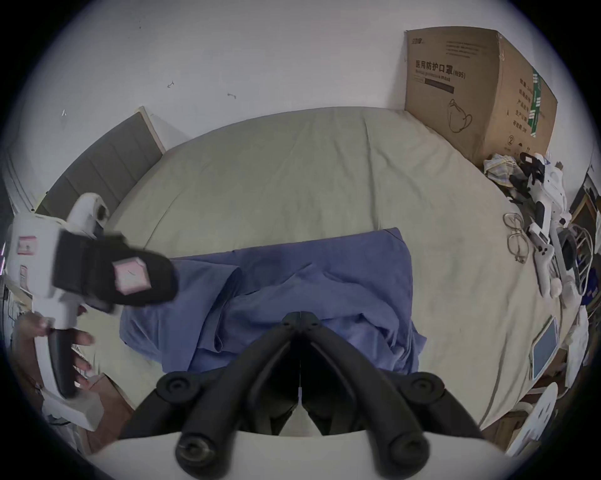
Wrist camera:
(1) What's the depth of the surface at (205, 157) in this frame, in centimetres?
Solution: 54.1 centimetres.
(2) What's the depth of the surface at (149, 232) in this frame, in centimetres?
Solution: 34.1 centimetres.
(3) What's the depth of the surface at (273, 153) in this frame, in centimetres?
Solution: 44.8 centimetres.
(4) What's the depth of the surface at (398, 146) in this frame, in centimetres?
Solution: 40.7 centimetres.
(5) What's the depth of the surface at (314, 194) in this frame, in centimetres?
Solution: 31.7 centimetres.
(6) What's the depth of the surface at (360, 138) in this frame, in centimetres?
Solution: 45.0 centimetres.
